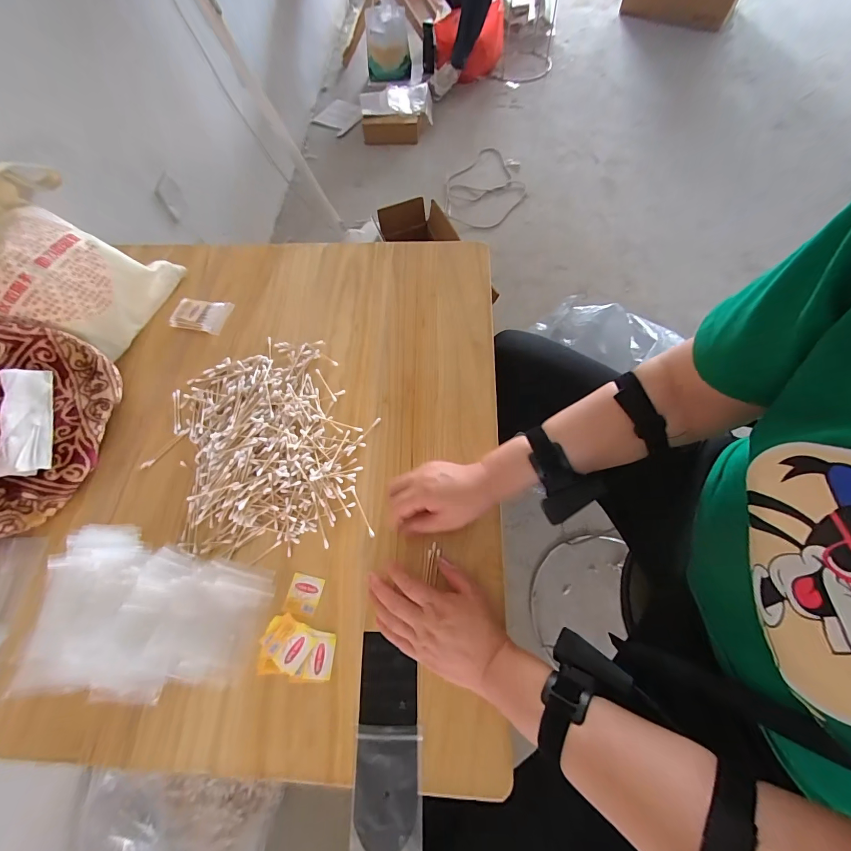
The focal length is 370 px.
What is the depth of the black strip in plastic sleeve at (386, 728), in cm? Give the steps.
Edges: (378, 632), (378, 850)
Physical span: about 22.3 cm
Span in the image = 850 - 632 = 218 px
Distance = focal length * physical span / span in the image = 370 * 22.3 / 218 = 37.8 cm
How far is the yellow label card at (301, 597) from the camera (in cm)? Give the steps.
Edges: (309, 575), (297, 614)
Physical span: about 4.9 cm
Span in the image = sqrt((309 - 297)^2 + (614 - 575)^2) = 41 px
Distance = focal length * physical span / span in the image = 370 * 4.9 / 41 = 44.2 cm
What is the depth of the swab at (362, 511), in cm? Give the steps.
Edges: (351, 486), (373, 537)
Physical span: about 7.3 cm
Span in the image = sqrt((373 - 351)^2 + (537 - 486)^2) = 56 px
Distance = focal length * physical span / span in the image = 370 * 7.3 / 56 = 48.2 cm
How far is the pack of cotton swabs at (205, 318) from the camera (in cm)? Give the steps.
Edges: (174, 309), (227, 320)
Physical span: about 9.1 cm
Span in the image = sqrt((227 - 174)^2 + (320 - 309)^2) = 54 px
Distance = focal length * physical span / span in the image = 370 * 9.1 / 54 = 62.4 cm
